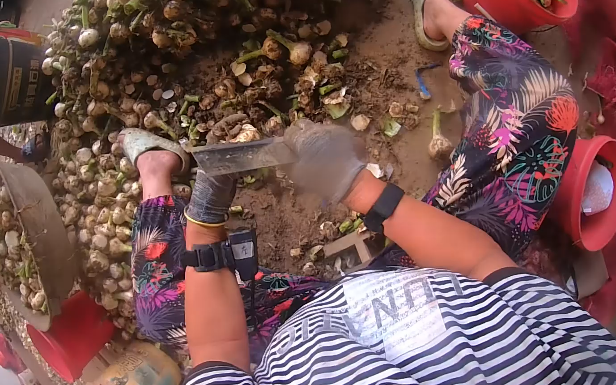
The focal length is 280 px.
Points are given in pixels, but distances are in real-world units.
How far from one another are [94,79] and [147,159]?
0.28 m

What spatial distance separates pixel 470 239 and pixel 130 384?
1.09m

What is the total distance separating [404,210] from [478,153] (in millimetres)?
122

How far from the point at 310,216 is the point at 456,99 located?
1.526 feet

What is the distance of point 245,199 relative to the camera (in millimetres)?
686

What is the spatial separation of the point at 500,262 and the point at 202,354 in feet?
1.21

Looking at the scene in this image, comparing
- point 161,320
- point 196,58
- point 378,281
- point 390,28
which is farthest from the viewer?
point 196,58

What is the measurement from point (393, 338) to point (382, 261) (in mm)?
225

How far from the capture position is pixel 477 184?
286mm

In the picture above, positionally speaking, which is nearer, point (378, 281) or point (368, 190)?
point (378, 281)

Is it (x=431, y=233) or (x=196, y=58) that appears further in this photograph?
(x=196, y=58)

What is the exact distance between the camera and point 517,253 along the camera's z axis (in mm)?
281

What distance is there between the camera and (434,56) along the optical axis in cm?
55.2

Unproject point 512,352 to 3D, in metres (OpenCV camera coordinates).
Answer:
(0.145, 0.112, 0.128)

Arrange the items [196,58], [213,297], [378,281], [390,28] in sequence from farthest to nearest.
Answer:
1. [196,58]
2. [390,28]
3. [213,297]
4. [378,281]

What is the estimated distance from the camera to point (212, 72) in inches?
24.24

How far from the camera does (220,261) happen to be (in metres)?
0.34

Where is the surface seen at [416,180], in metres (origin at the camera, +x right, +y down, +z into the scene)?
(0.263, -0.027, 0.630)

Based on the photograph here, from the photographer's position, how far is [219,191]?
32.8cm

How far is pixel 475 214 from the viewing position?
0.992 ft

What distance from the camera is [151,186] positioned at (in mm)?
568

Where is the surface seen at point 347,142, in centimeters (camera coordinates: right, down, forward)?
(5.0, -6.2, 33.9)

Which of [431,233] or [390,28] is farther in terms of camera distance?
[390,28]
